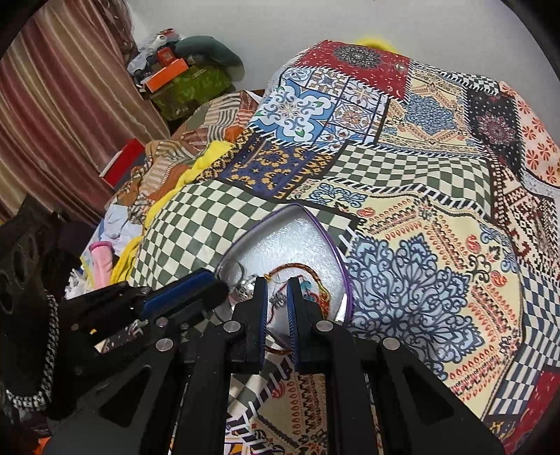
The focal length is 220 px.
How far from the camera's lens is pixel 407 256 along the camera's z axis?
0.139 metres

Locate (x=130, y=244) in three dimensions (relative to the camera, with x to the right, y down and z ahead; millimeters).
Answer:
(-396, 37, 507)

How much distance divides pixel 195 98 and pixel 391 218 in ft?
4.690

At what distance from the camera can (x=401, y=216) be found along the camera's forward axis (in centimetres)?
15.4

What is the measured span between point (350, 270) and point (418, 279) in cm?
5.4

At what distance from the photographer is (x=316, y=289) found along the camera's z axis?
0.135m

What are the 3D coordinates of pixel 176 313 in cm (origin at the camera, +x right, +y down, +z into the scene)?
(-5.6, 4.8, 11.0)

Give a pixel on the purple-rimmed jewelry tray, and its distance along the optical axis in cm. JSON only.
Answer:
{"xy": [331, 248], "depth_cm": 14.2}

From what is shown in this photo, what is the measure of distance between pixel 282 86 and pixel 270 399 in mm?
433

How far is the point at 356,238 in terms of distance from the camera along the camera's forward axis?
15.5 centimetres

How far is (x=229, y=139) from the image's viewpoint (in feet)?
2.360

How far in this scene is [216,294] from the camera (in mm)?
130

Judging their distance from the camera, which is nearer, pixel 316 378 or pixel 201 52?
pixel 316 378

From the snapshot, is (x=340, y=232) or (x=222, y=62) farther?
(x=222, y=62)

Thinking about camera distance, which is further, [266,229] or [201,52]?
[201,52]

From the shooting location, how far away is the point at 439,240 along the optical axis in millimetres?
138

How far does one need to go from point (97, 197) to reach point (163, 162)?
39.56 inches

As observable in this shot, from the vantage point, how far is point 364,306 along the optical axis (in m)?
0.139
